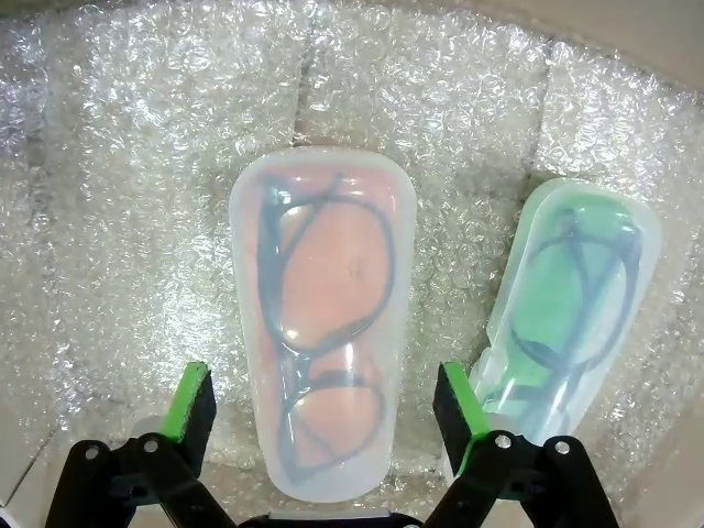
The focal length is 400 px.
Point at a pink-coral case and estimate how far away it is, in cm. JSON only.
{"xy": [321, 319], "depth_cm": 15.3}
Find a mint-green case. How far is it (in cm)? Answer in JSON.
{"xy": [578, 298], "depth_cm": 14.0}
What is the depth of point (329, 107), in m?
0.130
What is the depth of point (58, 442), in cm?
16.4
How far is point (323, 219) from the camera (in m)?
0.139
